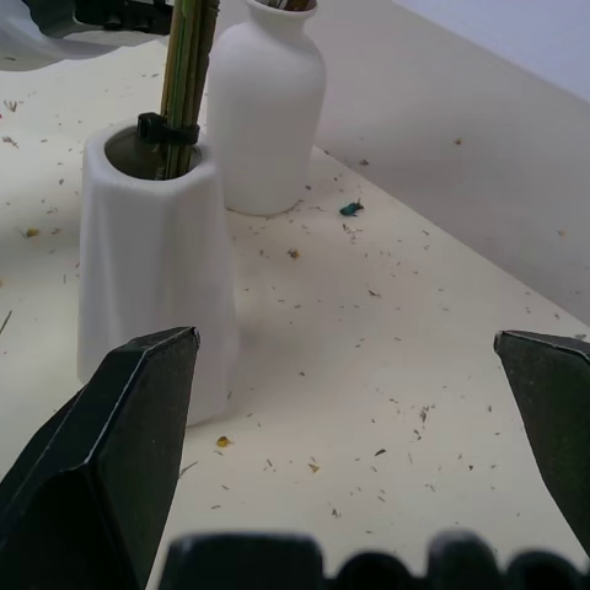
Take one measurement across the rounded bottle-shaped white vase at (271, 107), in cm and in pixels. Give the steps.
Actual span ≈ 7.3 cm
Endpoints: (208, 105), (320, 110)
Span in pixels = sqrt((320 - 208)^2 + (110 - 105)^2) = 112 px
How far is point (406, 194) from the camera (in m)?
0.421
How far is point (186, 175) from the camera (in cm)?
15.2
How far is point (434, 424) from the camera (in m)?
0.283
